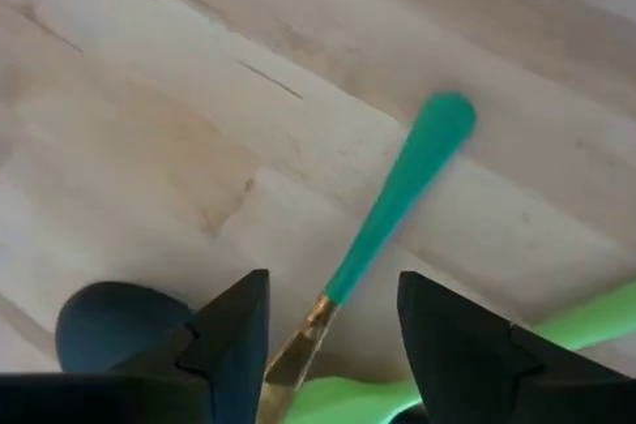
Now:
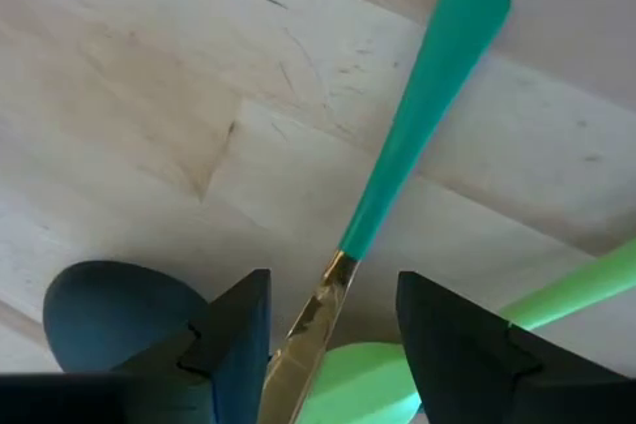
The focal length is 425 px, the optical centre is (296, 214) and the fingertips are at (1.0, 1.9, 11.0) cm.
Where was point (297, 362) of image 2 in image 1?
[281, 385]
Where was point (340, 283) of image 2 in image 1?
[321, 324]
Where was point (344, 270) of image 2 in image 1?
[327, 312]
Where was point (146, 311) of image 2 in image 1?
[151, 329]
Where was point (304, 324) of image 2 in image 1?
[289, 354]
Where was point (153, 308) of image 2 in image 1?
[157, 327]
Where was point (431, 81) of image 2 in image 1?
[410, 170]
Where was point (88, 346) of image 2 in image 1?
[92, 354]
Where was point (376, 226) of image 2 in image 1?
[357, 278]
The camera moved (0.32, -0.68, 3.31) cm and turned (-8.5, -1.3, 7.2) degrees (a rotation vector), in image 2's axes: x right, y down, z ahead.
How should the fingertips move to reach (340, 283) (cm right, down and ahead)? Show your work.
Same point in image 1: (321, 324)
Lens distortion: small
Without the rotation = (321, 324) rotated by (8.5, 1.3, -7.2) degrees = (339, 255)
Parallax in y = 255 - 283 = -28 px
Pixels from centre = 255 - 214 = 41 px
Depth = (focal length * move down - pixels from centre * move ahead) / parallax = (425 * (-0.68) - 41 * 3.31) / (-28) = (-289 - 135.71) / (-28) = -424.71 / (-28) = 15.2 cm
Right of the camera = (x - centre x) * depth / focal length = (340 - 296) * 15.2 / 425 = 1.6 cm
Down from the camera = (y - centre y) * depth / focal length = (283 - 214) * 15.2 / 425 = 2.5 cm
Offset = (right, down, depth) - fingertips = (1.6, 2.5, 15.2) - (1.0, 1.9, 11.0) = (0.6, 0.6, 4.2) cm
If I closed now, would that point be between the fingertips? no
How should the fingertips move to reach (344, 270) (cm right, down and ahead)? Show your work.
Same point in image 1: (327, 312)
Lens distortion: small
Without the rotation = (327, 312) rotated by (8.5, 1.3, -7.2) degrees = (344, 243)
Parallax in y = 243 - 270 = -27 px
Pixels from centre = 243 - 214 = 29 px
Depth = (focal length * move down - pixels from centre * move ahead) / parallax = (425 * (-0.68) - 29 * 3.31) / (-27) = (-289 - 95.99) / (-27) = -384.99 / (-27) = 14.3 cm
Right of the camera = (x - centre x) * depth / focal length = (344 - 296) * 14.3 / 425 = 1.6 cm
Down from the camera = (y - centre y) * depth / focal length = (270 - 214) * 14.3 / 425 = 1.9 cm
Offset = (right, down, depth) - fingertips = (1.6, 1.9, 14.3) - (1.0, 1.9, 11.0) = (0.6, 0.0, 3.3) cm
If I closed now, would that point be between the fingertips? no
